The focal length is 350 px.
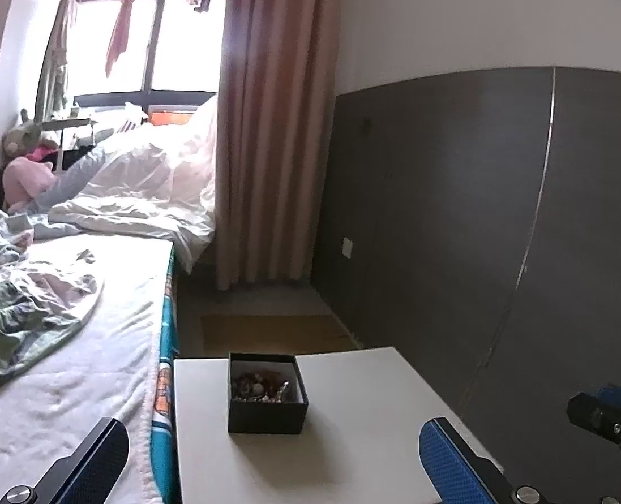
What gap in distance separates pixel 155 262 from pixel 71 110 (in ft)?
4.91

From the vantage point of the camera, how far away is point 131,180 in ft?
5.19

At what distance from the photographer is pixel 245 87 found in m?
1.62

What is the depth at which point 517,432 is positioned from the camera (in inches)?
27.48

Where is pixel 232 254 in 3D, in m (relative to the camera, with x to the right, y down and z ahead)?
(-0.412, 0.011, 1.833)

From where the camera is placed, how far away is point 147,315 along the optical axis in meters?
0.67

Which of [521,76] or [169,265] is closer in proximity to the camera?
[521,76]

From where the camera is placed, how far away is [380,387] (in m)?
0.56

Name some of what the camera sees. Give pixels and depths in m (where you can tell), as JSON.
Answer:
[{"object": "small open black box", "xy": [267, 401]}, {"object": "dark grey wall", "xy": [520, 235], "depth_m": 0.800}, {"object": "white square table", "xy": [326, 469], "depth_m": 0.373}, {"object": "bed", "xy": [34, 416], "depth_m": 0.331}]

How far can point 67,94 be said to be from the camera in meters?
1.82

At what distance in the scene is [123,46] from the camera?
1754 millimetres

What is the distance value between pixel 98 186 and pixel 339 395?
62.53 inches

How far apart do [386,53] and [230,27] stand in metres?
0.75

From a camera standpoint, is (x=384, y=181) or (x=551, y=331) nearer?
(x=551, y=331)

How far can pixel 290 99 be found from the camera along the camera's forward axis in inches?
69.13

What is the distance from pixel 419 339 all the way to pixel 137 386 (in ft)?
3.19

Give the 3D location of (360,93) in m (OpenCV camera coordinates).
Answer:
(0.272, -0.827, 1.663)

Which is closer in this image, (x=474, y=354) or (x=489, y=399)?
(x=489, y=399)
